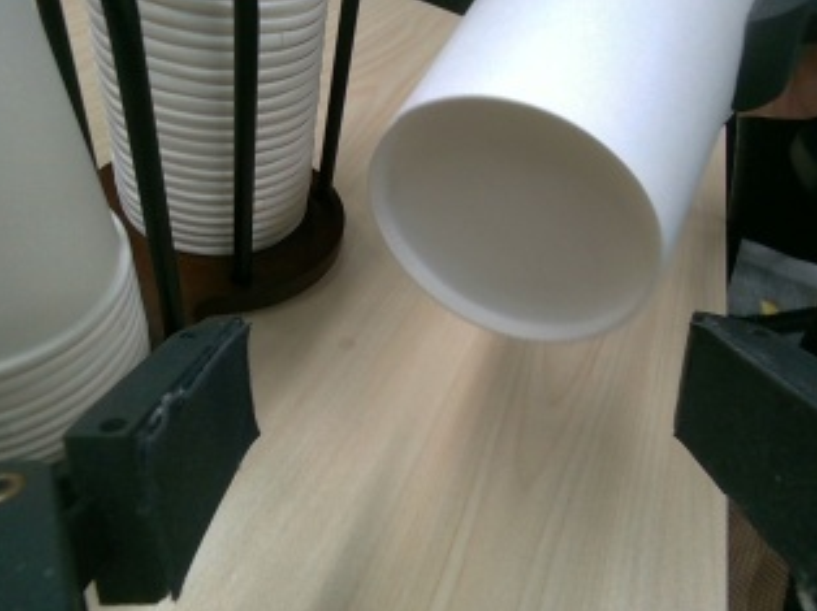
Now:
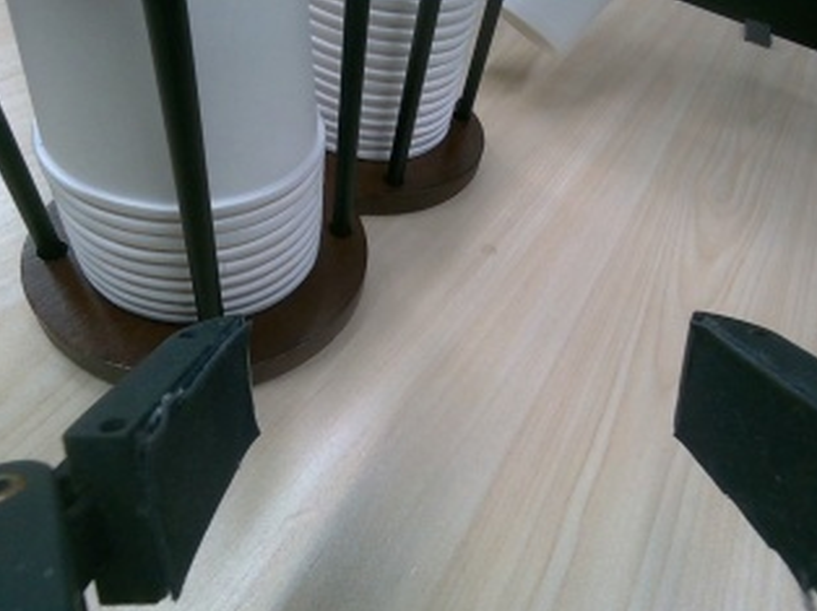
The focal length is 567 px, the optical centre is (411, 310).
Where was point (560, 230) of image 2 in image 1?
[424, 313]
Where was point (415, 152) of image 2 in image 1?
[264, 243]
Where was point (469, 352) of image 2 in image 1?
[318, 469]
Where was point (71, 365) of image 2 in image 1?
out of view
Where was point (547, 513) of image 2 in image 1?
out of view
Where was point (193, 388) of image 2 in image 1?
on the gripper
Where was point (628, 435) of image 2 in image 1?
[485, 546]
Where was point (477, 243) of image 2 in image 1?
[334, 337]
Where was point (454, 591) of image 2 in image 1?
out of view
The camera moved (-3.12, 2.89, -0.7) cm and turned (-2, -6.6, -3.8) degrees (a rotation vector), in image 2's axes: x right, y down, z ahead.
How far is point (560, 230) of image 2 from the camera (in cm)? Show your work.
Same point in image 1: (424, 313)
Lens distortion: small
With the camera's turn undone = (424, 313) rotated by (2, 6.6, 3.8) degrees = (490, 296)
Parallax in x = 490 − 560 = -70 px
Pixels from centre = 490 − 411 = 79 px
Depth = (focal length × move right − pixels from centre × move ahead) ÷ parallax = (567 × (-3.12) − 79 × (-0.7)) ÷ (-70) = (-1769.04 − (-55.3)) ÷ (-70) = -1713.74 ÷ (-70) = 24.5 cm
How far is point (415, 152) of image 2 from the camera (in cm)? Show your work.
Same point in image 1: (264, 243)
Lens distortion: small
With the camera's turn undone = (264, 243) rotated by (2, 6.6, 3.8) degrees = (337, 217)
Parallax in x = 337 − 415 = -78 px
Pixels from centre = 337 − 411 = -74 px
Depth = (focal length × move right − pixels from centre × move ahead) ÷ parallax = (567 × (-3.12) − (-74) × (-0.7)) ÷ (-78) = (-1769.04 − 51.8) ÷ (-78) = -1820.84 ÷ (-78) = 23.3 cm
